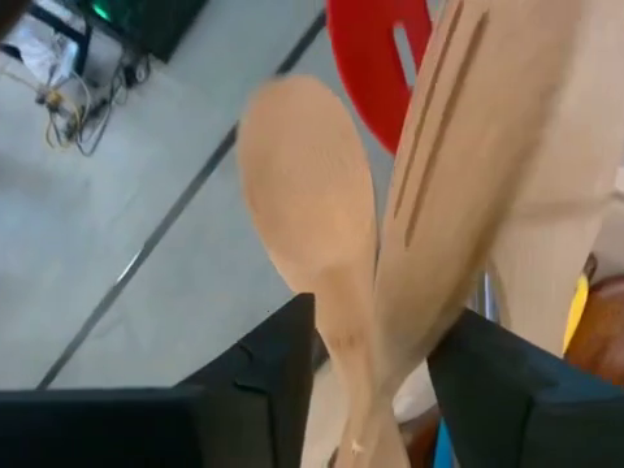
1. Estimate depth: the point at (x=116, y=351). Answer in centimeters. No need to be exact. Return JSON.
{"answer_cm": 198}
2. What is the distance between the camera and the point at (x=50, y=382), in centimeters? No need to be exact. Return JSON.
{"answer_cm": 227}
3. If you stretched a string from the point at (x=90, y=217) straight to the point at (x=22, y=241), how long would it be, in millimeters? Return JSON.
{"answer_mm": 872}
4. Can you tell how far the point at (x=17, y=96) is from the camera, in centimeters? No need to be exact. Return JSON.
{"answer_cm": 361}
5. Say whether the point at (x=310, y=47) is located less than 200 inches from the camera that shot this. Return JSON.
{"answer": true}
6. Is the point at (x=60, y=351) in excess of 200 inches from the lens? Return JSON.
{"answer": false}
